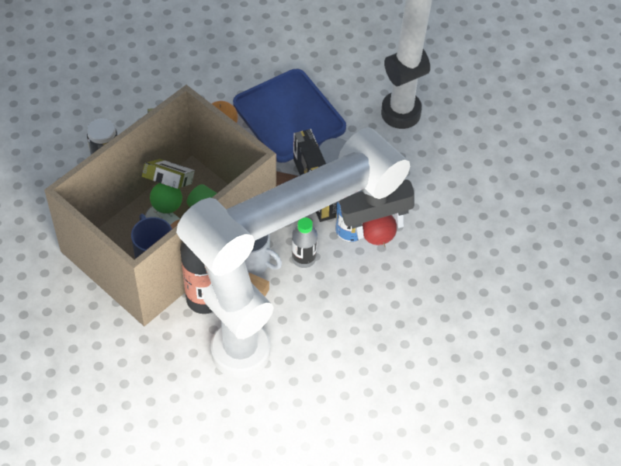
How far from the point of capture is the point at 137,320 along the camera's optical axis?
8.148 ft

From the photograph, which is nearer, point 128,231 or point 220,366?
point 220,366

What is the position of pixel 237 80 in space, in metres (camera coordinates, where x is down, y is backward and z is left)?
(-0.355, -2.853, 0.171)

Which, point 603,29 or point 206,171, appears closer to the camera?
point 206,171

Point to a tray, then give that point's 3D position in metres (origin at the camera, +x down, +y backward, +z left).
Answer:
(288,112), at (-0.275, -2.799, 0.050)

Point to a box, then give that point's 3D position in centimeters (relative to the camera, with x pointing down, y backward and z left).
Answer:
(168,173), at (-12.2, -251.3, 29.2)

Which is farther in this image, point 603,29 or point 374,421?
point 603,29

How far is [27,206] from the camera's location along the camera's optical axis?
2.64 m

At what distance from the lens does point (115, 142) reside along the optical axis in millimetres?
2463

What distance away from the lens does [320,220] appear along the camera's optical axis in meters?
2.63

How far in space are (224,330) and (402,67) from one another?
2.339 ft

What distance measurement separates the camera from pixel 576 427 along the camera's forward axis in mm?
2376

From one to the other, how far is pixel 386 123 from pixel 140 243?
639mm

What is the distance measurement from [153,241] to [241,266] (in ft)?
1.60

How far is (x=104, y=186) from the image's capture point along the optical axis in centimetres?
252.6

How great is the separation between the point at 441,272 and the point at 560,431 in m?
0.42

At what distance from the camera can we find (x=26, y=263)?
255.7cm

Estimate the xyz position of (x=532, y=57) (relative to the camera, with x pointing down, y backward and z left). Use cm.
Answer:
(-41.8, -291.6, -52.7)

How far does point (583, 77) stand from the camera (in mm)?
2884
